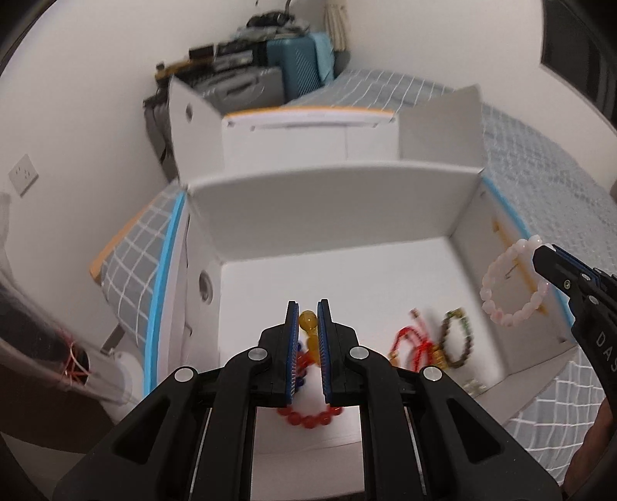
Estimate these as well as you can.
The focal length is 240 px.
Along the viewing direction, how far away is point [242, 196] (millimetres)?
The depth is 212 mm.
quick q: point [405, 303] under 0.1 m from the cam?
no
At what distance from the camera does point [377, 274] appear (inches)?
I'd say 10.8 in.
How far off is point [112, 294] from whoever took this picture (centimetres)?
Somewhere near 27.5 cm.
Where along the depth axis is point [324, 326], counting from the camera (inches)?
Close to 3.8 in.
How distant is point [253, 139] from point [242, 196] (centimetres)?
Looks like 23.0 cm.
